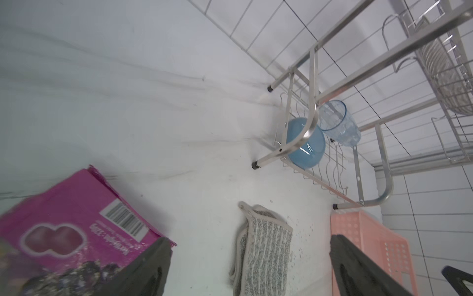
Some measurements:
> How far is it, along the gripper's heading, from the fingertips to the cloth @ (263, 251), in cm? Number only.
13.6
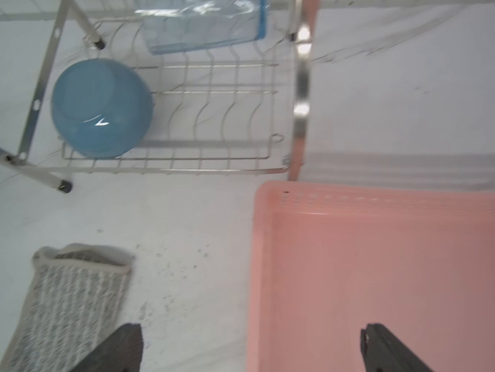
> How far is it, along the gripper's heading, from the fingertips to the cloth @ (70, 311), in cm? Number only.
14.6
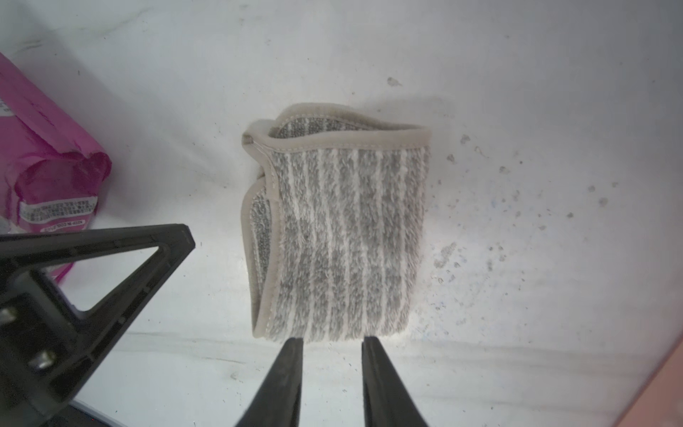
> How far is it, along the gripper's heading, from the fingertips to the square dishcloth, in cm? Number only.
7.7
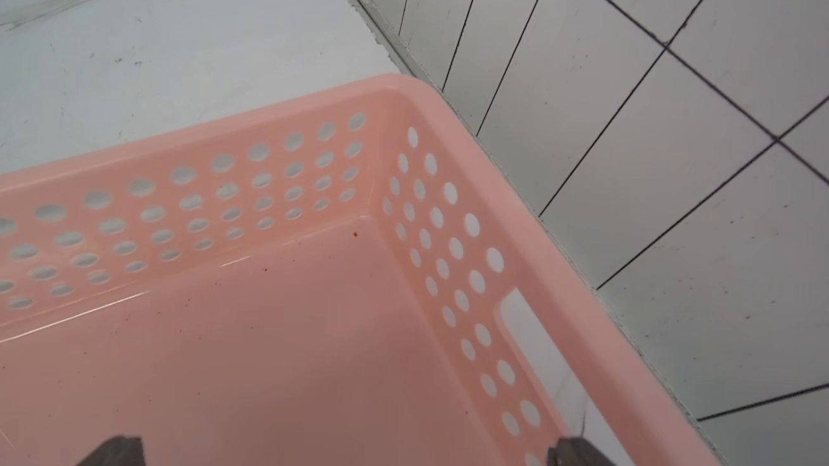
> How far is it, along the gripper's heading, from the fingertips to the pink basket @ (216, 203), in cm? Number only.
10.1
